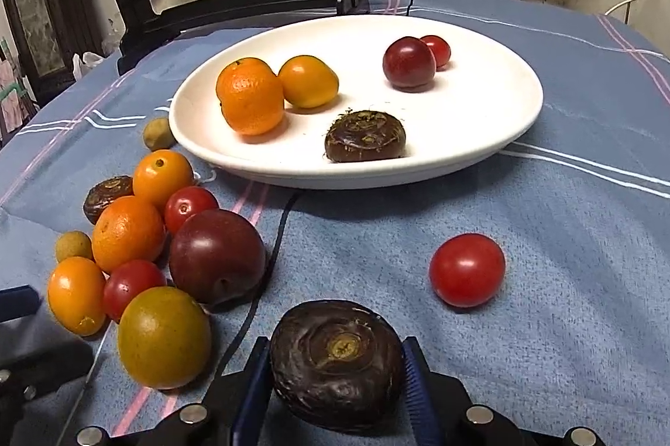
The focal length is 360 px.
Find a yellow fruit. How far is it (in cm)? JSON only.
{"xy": [308, 80], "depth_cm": 21.1}
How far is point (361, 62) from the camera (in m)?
0.279
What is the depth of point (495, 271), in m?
0.125
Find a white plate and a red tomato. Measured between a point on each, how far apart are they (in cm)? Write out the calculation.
White plate: pixel (483, 101), depth ≈ 22.0 cm
Red tomato: pixel (467, 267), depth ≈ 12.6 cm
Difference in the image plane ≈ 12.4 cm
Depth difference = 22.0 - 12.6 = 9.4 cm
Straight-line distance = √(difference in the image plane² + depth difference²) = √(12.4² + 9.4²) = 15.6 cm
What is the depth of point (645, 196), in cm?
15.9
